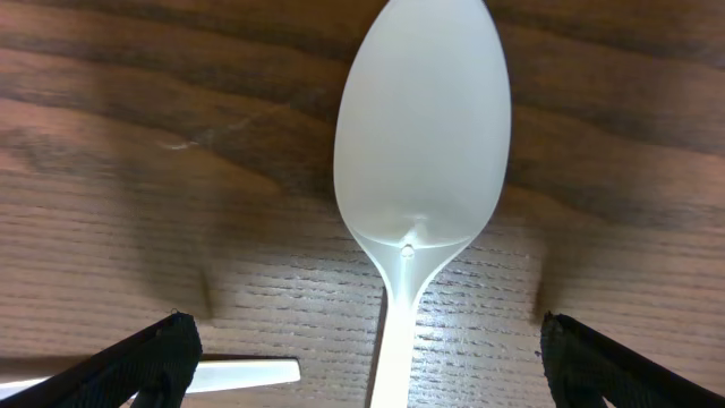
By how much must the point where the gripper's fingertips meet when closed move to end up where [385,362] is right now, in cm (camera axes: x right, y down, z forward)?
(0.7, 1.2, 1.2)

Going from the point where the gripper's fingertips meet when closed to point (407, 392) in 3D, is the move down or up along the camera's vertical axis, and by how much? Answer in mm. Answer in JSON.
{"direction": "down", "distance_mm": 24}

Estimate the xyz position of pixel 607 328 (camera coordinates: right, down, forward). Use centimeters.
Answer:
(6.8, 3.5, 10.2)

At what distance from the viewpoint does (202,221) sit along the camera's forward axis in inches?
3.63

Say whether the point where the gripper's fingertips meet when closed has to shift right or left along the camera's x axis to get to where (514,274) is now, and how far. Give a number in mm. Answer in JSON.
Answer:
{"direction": "right", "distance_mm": 40}

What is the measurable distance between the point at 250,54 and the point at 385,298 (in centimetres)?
6.8

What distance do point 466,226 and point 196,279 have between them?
7.2 centimetres

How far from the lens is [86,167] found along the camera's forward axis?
0.286ft

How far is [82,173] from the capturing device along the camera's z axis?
88 millimetres

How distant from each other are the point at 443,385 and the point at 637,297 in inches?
2.35

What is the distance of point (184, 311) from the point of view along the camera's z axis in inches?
4.06

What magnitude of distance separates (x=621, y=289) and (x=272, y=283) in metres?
0.09

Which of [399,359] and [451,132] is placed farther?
[399,359]

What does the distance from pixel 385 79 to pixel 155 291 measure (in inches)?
3.28

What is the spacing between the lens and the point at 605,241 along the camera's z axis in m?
0.09

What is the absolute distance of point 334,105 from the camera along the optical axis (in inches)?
3.18

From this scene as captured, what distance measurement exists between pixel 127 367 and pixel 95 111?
56 millimetres

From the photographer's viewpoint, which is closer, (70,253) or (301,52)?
(301,52)

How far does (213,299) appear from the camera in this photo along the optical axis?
0.10 m

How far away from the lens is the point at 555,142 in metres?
0.08

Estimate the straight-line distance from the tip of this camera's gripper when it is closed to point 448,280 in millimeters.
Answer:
27

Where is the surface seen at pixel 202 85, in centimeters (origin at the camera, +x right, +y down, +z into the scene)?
(-3.6, -2.6, 8.0)

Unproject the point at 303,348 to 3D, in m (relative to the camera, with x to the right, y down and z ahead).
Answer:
(-0.018, 0.042, 0.108)

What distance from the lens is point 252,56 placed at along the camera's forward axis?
0.08 meters
